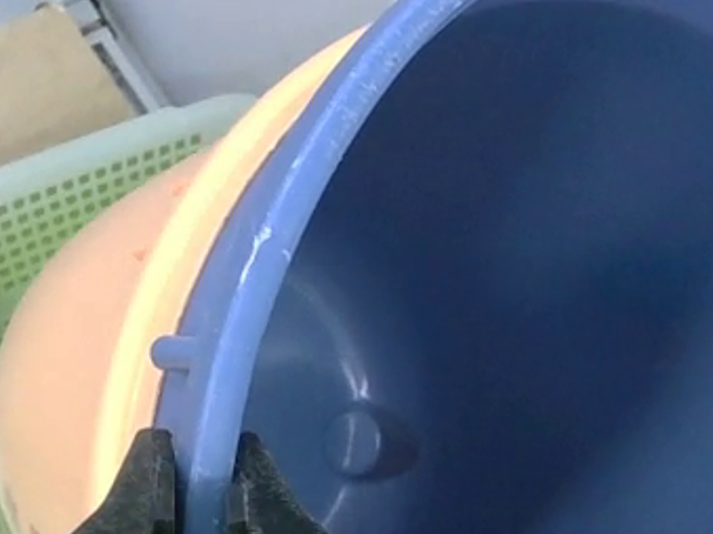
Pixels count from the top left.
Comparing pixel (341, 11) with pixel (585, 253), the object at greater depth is pixel (341, 11).
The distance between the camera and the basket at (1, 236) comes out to 50.7 cm.
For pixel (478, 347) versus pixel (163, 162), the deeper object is pixel (163, 162).
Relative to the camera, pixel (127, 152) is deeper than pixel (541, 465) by 29.1 cm.
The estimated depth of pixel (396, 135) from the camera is 21.4 cm.
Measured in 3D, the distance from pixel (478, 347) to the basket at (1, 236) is 35.9 cm.
